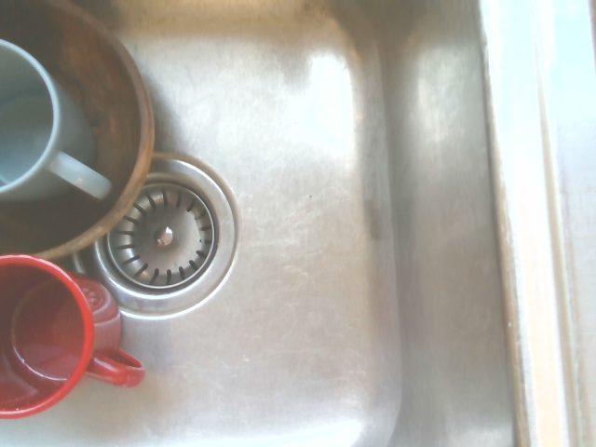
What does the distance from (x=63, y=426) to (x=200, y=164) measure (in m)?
0.201

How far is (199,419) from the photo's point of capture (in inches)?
15.26

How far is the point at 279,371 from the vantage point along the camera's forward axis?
1.285ft

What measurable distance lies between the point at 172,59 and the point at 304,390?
252 millimetres

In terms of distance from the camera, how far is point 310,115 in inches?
16.00

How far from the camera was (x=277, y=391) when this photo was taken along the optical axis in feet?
1.281

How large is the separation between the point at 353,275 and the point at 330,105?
123 mm

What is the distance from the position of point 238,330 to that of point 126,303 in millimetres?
80

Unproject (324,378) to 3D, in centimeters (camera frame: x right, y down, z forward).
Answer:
(1.8, 11.1, 39.2)

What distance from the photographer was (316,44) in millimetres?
409

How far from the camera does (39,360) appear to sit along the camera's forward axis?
36.1cm

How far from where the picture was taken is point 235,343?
0.392 m

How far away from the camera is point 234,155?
0.404 m

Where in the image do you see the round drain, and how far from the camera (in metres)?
[164, 237], 0.398 metres

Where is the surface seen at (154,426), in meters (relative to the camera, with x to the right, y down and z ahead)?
(-0.098, 0.142, 0.386)
